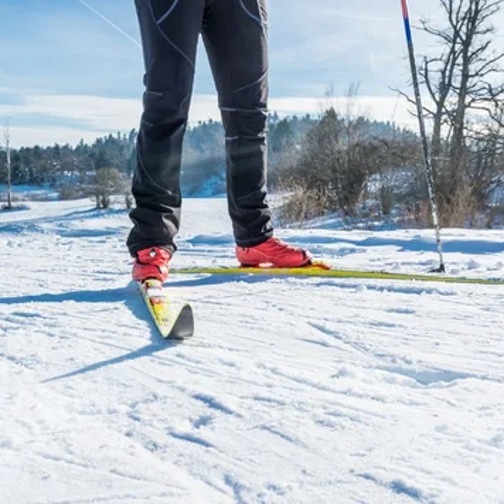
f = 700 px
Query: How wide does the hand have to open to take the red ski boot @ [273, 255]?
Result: 0.1 meters.
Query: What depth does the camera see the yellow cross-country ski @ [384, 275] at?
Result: 2.5 meters.
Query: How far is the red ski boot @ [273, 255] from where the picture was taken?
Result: 2.7 meters.
